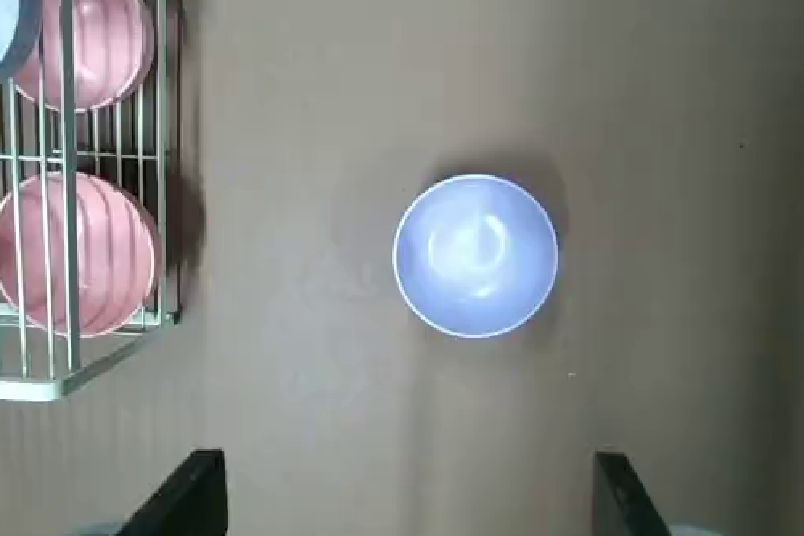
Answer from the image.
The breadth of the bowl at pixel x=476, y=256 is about 14 cm.
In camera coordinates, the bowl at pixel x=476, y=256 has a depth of 55 cm.
